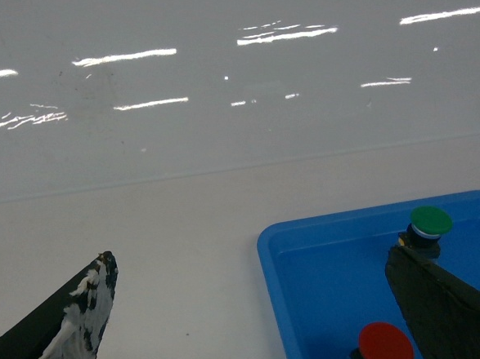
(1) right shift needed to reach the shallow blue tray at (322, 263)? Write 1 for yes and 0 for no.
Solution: 1
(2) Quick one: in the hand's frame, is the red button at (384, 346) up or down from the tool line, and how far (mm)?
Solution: down 149 millimeters
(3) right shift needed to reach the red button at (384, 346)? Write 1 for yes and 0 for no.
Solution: 1
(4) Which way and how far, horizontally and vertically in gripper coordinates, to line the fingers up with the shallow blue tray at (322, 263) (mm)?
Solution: right 106 millimeters; down 201 millimeters
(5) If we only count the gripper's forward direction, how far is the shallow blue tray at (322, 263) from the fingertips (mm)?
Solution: about 212 millimeters
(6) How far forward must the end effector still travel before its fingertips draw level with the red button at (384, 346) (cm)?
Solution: about 7.1 centimeters
